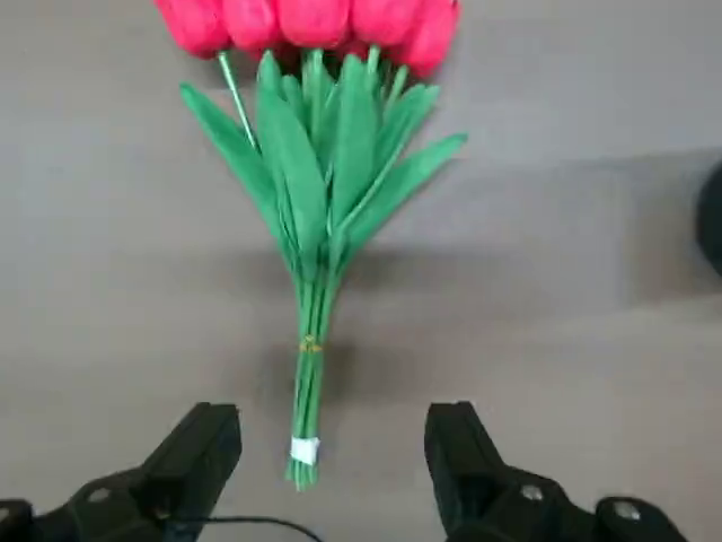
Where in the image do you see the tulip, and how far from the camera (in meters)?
(327, 169), 0.234 meters

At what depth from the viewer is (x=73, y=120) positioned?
11.55 inches

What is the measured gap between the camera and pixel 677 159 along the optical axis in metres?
0.285

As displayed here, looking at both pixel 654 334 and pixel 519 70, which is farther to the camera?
pixel 654 334

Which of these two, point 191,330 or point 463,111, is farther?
point 191,330

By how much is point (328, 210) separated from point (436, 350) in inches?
5.15

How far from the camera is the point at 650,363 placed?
0.306 metres

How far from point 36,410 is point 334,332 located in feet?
0.773

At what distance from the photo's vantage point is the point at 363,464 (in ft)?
1.066

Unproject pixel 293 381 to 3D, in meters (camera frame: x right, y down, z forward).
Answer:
(-0.051, 0.076, 0.317)

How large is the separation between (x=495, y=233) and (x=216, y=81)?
21.2 cm

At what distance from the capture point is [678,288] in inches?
11.72

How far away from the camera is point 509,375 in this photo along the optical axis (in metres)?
0.311

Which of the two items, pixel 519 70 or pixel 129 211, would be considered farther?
pixel 129 211

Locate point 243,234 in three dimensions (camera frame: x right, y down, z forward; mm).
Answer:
(-84, -29, 301)

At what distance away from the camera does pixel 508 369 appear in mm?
310

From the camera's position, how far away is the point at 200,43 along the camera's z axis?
22.8 centimetres

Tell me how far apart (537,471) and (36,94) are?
0.441 meters
